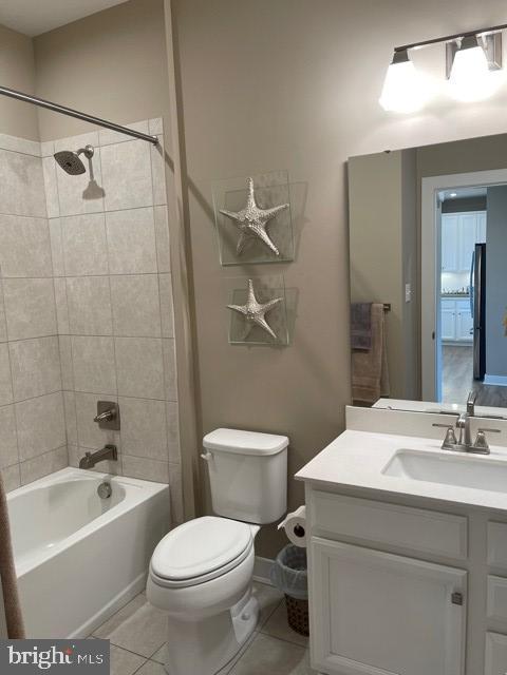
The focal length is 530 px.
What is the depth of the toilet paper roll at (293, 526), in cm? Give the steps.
Edge pixels: (301, 505), (301, 547)
Actual size ≈ 16.2 cm
Size in pixels = 547 - 505 = 42 px
Distance = focal length * actual size / size in pixels = 530 * 16.2 / 42 = 204.4 cm
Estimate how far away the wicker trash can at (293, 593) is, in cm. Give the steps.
Edge pixels: (291, 544), (294, 631)
Actual size ≈ 36.3 cm
Size in pixels = sqrt((294 - 291)^2 + (631 - 544)^2) = 87 px
Distance = focal length * actual size / size in pixels = 530 * 36.3 / 87 = 221.1 cm
